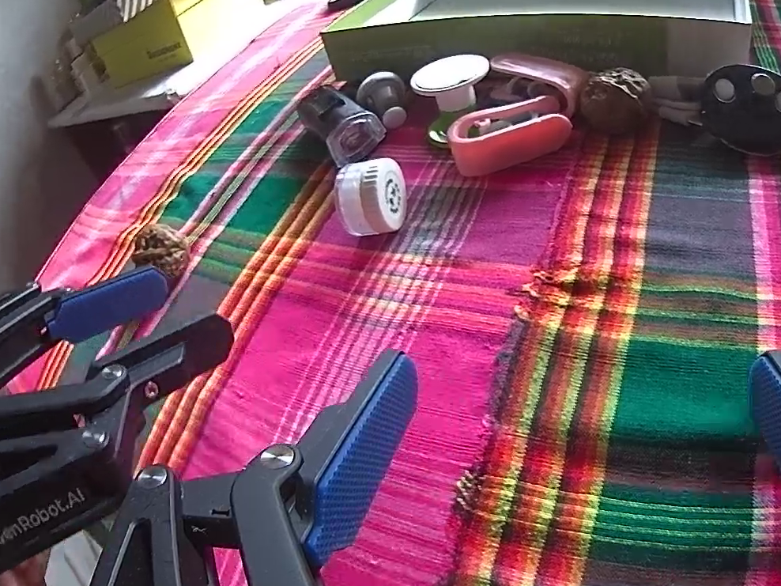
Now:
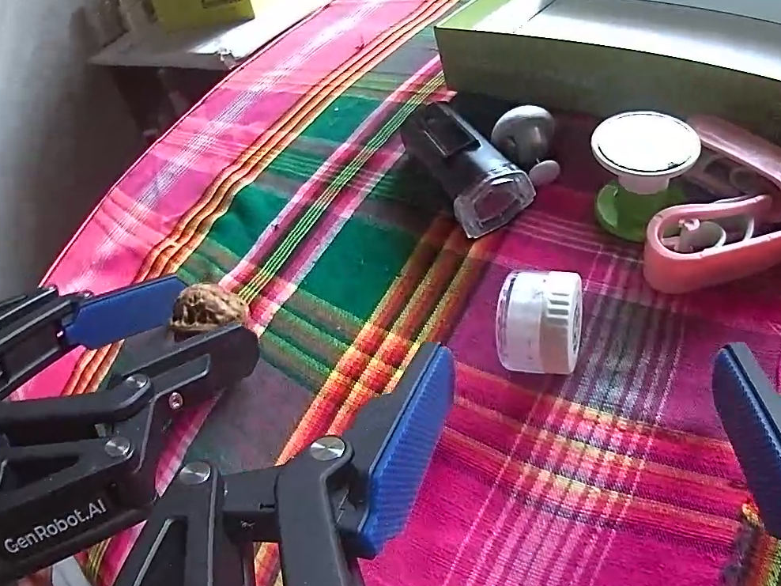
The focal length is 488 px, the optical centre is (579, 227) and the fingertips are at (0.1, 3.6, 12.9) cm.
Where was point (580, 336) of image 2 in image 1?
[403, 208]
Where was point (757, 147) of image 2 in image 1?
[545, 65]
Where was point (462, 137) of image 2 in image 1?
[333, 100]
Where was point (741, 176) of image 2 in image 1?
[534, 89]
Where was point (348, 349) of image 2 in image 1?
[255, 253]
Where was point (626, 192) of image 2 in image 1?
[444, 113]
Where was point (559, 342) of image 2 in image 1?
[373, 199]
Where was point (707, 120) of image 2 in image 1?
[510, 55]
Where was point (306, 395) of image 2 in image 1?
[224, 288]
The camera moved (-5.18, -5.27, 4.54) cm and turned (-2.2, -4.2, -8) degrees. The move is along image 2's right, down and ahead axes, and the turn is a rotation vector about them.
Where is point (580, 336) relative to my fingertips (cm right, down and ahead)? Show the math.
In image 1: (403, 208)
Lens distortion: small
Without the rotation = (403, 208) rotated by (2.2, 4.2, 8) degrees = (447, 169)
Parallax in y = 169 − 336 = -167 px
Pixels from centre = 169 − 227 = -58 px
Depth = (focal length × move down − pixels from centre × move ahead) ÷ parallax = (488 × (-5.27) − (-58) × 4.54) ÷ (-167) = (-2571.76 − (-263.32)) ÷ (-167) = -2308.44 ÷ (-167) = 13.8 cm
Right of the camera = (x − centre x) × depth ÷ focal length = (580 − 579) × 13.8 ÷ 488 = 0.0 cm
Down from the camera = (y − centre y) × depth ÷ focal length = (336 − 227) × 13.8 ÷ 488 = 3.1 cm
Offset = (right, down, depth) − fingertips = (0.0, 3.1, 13.8) − (0.1, 3.6, 12.9) = (-0.1, -0.5, 0.9) cm
Would closing now pinch that exact spot? maybe
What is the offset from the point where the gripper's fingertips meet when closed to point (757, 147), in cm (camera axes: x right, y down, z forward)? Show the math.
In image 1: (545, 65)
Lens distortion: too large to triangulate
Estimated depth ≈ 16.0 cm
Right of the camera ≈ 6.2 cm
Down from the camera ≈ -2.8 cm
Offset = (right, down, depth) − fingertips = (6.2, -2.8, 16.0) − (0.1, 3.6, 12.9) = (6.1, -6.4, 3.1) cm
Would closing now pinch that exact spot? no
